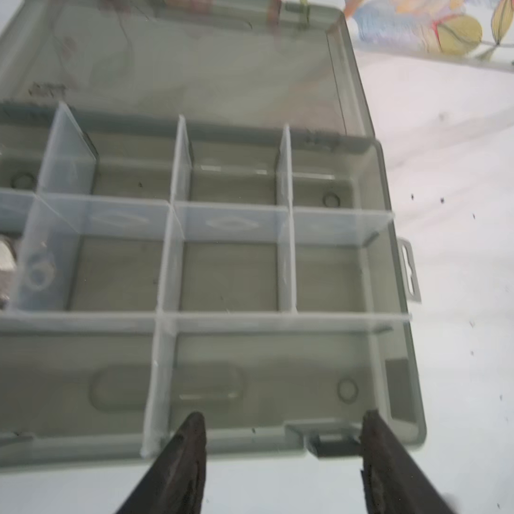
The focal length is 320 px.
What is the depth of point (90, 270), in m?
0.224
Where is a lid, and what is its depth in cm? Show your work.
Position in the image: (130, 45)
Edge pixels: (4, 31), (357, 69)
Size in pixels = √((357 − 4)² + (69 − 31)²) = 355 px
Actual size ≈ 30.4 cm
Distance from the camera = focal length × actual size ÷ size in pixels = 320 × 30.4 ÷ 355 = 27.4 cm
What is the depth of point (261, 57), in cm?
32.1
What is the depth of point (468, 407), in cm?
23.4
